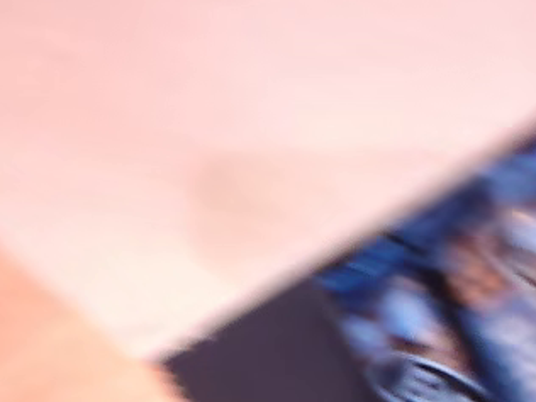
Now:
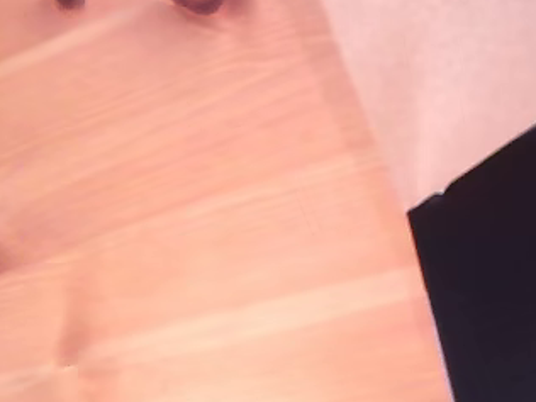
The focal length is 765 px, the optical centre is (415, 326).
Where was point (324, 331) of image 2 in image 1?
out of view
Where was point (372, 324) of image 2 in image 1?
out of view
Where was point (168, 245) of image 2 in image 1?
out of view
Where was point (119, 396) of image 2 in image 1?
out of view
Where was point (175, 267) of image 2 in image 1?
out of view
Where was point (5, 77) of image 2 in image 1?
out of view
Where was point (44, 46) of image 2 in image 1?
out of view
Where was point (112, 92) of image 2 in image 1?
out of view
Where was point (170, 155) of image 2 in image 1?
out of view
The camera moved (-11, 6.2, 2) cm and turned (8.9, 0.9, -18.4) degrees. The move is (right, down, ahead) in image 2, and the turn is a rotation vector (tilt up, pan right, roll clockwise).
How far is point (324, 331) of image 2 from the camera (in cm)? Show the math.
Match in image 1: out of view, so can't triangulate
Depth by eye ~ 28.8 cm
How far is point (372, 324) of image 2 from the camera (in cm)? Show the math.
Match in image 1: out of view, so can't triangulate
Depth by eye ~ 28.1 cm
